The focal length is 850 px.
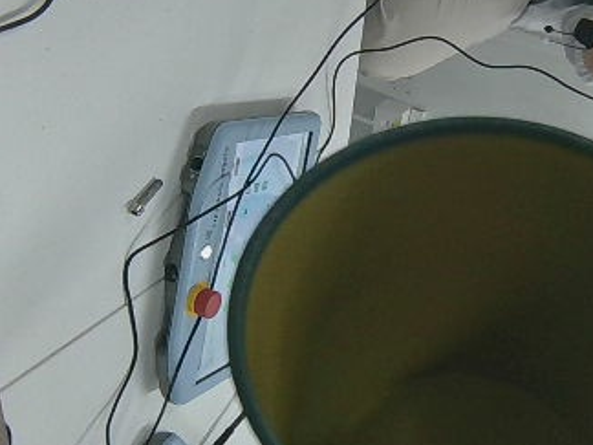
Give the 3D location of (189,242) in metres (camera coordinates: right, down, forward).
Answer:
(-0.098, 0.019, 0.813)

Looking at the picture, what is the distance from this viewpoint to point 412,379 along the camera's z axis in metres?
0.194

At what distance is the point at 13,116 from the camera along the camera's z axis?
0.609 metres

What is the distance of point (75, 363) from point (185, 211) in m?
0.174

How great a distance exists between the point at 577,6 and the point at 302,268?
1244 mm

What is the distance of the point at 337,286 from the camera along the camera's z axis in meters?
0.160

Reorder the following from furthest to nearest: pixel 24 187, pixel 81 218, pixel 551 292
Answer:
1. pixel 81 218
2. pixel 24 187
3. pixel 551 292

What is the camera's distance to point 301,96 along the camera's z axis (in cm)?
98.5

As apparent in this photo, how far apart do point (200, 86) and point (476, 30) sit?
0.588 metres

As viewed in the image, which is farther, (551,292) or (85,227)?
(85,227)

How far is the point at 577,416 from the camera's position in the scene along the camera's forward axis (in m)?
0.176

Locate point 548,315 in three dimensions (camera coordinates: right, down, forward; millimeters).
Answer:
(51, 19, 166)

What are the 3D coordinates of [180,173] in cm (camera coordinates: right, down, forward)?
(-10.6, -4.5, 81.3)

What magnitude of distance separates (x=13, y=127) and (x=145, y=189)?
17.3cm

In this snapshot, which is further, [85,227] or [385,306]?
[85,227]

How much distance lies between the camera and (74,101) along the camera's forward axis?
658 millimetres

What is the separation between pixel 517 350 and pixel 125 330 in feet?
2.198

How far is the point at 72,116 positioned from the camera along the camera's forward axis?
26.01 inches

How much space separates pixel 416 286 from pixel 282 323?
3.4cm

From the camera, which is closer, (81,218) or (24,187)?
(24,187)

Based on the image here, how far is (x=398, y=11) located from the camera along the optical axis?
3.758ft

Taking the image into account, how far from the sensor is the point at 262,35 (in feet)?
2.852

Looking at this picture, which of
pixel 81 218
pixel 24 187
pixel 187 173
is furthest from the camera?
pixel 187 173
